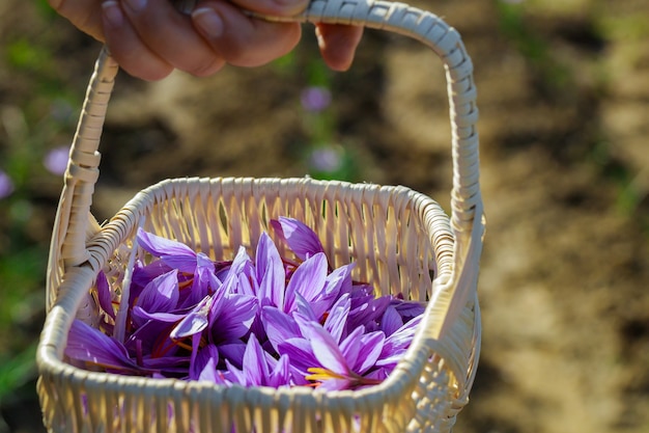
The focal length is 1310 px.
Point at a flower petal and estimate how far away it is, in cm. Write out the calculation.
Pixel: (97, 349)
Edges: (68, 333), (141, 371)
Size in pixels = sqrt((141 - 68)^2 + (371 - 333)^2) = 82 px
Real size: about 3.7 cm
Distance = focal length * real size / size in pixels = 1310 * 3.7 / 82 = 59.1 cm
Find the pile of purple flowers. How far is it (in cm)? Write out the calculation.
Pixel: (246, 320)
Edges: (75, 320), (420, 320)
Size in pixels = 420 - 75 = 345 px
Real size: about 16.6 cm
Distance = focal length * real size / size in pixels = 1310 * 16.6 / 345 = 63.0 cm
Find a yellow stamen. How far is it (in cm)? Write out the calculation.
Pixel: (322, 374)
Edges: (307, 371), (344, 377)
Size in pixels = sqrt((344 - 307)^2 + (377 - 371)^2) = 37 px
Real size: about 1.7 cm
Distance = focal length * real size / size in pixels = 1310 * 1.7 / 37 = 60.2 cm
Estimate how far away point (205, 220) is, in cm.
73.3
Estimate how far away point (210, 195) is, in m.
0.723
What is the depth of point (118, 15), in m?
0.586
